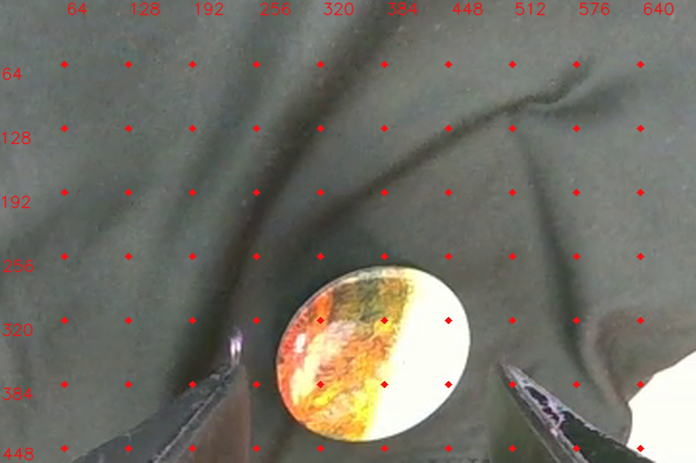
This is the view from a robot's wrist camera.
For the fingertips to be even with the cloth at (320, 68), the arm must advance four centimetres.
